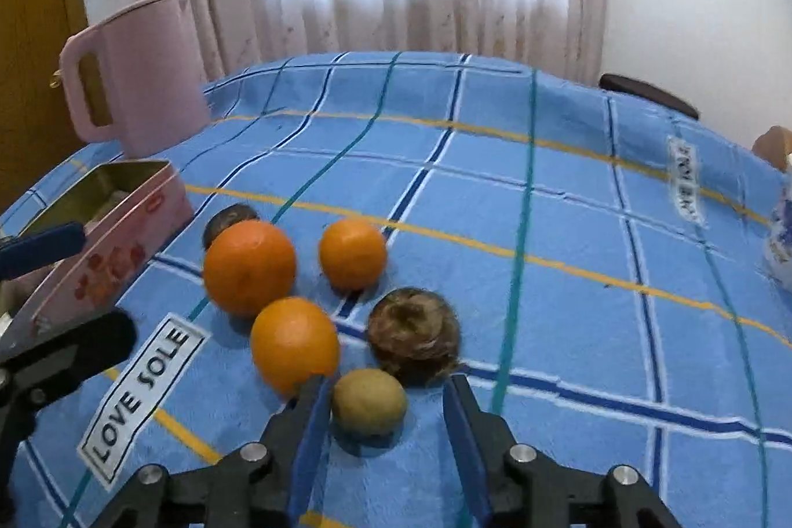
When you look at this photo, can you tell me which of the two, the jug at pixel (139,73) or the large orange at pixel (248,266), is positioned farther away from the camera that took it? The jug.
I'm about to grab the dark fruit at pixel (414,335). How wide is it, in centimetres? 3.7 cm.
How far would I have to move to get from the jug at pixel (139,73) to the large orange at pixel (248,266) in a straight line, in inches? 15.2 in.
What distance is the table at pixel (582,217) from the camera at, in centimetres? 20.9 cm.
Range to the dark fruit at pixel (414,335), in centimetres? 13.4 cm.
